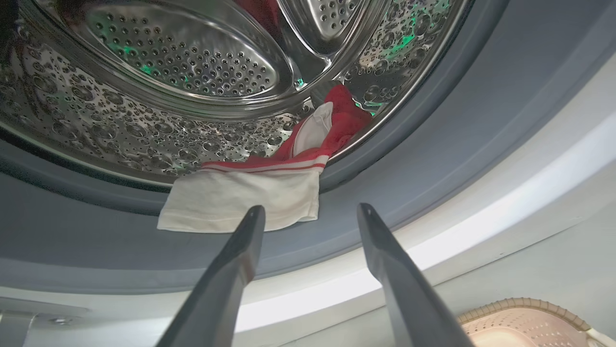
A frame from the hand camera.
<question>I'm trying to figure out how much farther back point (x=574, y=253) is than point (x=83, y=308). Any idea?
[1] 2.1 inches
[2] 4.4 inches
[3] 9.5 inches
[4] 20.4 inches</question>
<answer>3</answer>
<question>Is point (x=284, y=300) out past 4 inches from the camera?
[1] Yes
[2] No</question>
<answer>1</answer>
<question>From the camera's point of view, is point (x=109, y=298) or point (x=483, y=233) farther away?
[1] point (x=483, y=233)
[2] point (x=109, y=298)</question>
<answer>1</answer>
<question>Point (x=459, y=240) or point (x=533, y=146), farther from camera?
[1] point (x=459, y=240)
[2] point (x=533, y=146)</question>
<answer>1</answer>
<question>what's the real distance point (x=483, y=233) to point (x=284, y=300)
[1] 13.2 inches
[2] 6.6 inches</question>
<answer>2</answer>
